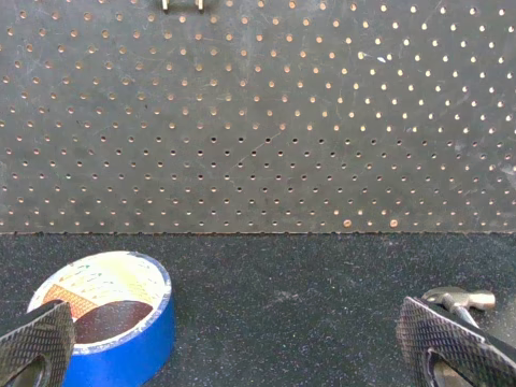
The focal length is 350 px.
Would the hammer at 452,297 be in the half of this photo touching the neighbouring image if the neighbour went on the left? no
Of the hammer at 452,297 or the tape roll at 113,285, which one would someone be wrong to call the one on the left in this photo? the hammer
